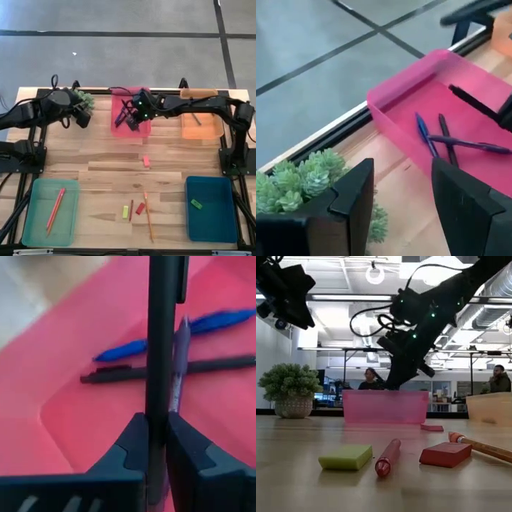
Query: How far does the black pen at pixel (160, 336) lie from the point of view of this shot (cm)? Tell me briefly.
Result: Roughly 8.7 cm.
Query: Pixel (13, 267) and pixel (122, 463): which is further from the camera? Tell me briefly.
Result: Farther: pixel (13, 267)
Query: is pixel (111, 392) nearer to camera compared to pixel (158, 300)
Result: nope
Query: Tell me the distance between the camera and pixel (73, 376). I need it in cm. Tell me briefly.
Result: 21.3 cm, roughly.
